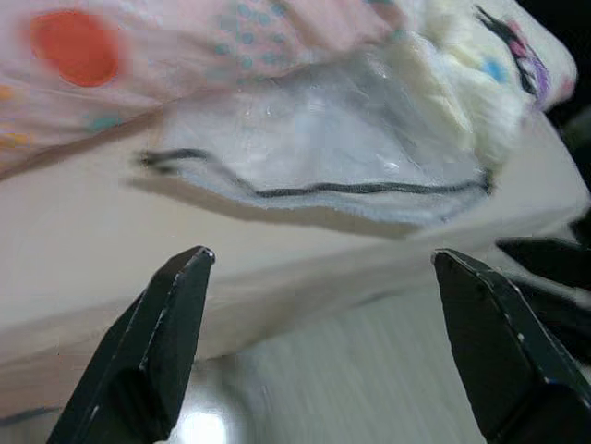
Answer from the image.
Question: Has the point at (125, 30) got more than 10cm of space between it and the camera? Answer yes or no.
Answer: yes

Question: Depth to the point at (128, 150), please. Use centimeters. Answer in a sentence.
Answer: The point at (128, 150) appears at a camera distance of 35.4cm.

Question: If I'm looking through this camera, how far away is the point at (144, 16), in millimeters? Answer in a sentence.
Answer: From where the picture was taken, the point at (144, 16) is about 295mm away.

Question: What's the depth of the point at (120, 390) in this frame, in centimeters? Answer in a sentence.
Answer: The distance between the lens and the point at (120, 390) is 6.5cm.

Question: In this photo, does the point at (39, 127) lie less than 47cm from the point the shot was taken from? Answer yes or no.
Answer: yes

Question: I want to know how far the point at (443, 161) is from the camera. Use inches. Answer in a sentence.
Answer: The range from the camera to the point at (443, 161) is 19.0in.

